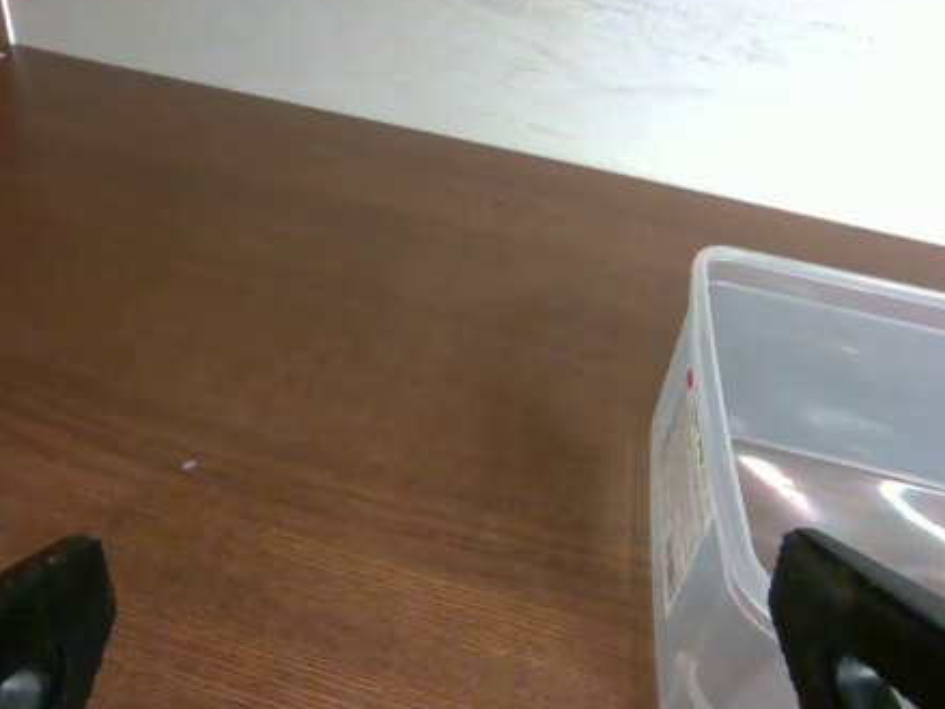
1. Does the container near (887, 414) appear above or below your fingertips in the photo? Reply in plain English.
In the photo, the container near (887, 414) is above the fingertips.
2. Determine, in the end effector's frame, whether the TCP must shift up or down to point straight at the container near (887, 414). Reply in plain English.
You'd move down.
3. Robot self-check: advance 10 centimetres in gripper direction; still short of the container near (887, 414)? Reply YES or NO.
YES
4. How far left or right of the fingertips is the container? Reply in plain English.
It's 21.0 centimetres right.
